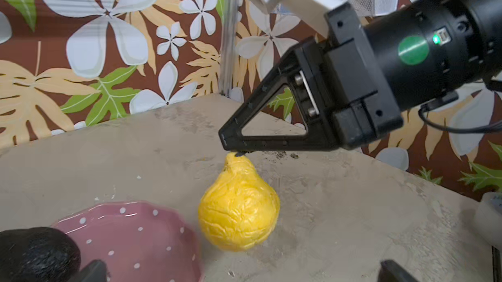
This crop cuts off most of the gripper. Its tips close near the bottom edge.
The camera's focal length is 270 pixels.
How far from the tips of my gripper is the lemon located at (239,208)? 8.2 cm.
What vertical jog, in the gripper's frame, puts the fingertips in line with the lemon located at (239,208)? Down by 3.8 cm.
